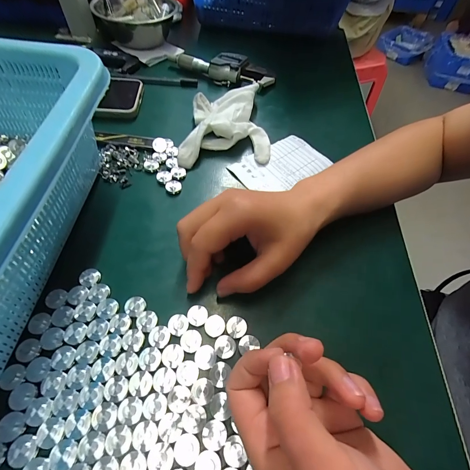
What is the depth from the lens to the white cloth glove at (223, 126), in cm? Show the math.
Opposite edges: (177, 148), (270, 148)
True size parallel to the image plane ≈ 10.9 cm
Apparent size = 270 - 177 = 93 px
Focal length ≈ 270 px
Distance from the camera = focal length · true size / apparent size = 270 · 10.9 / 93 = 31.6 cm
